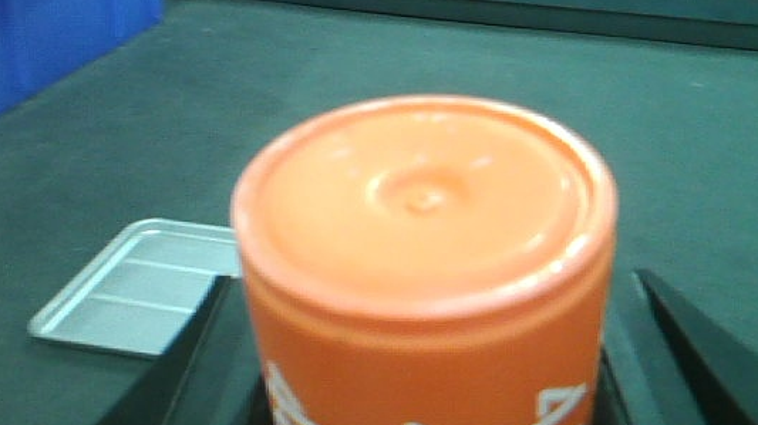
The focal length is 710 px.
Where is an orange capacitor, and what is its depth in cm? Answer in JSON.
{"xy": [424, 265], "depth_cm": 7.6}
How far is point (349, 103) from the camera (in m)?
0.799
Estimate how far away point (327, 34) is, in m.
1.075
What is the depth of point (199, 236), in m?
0.584
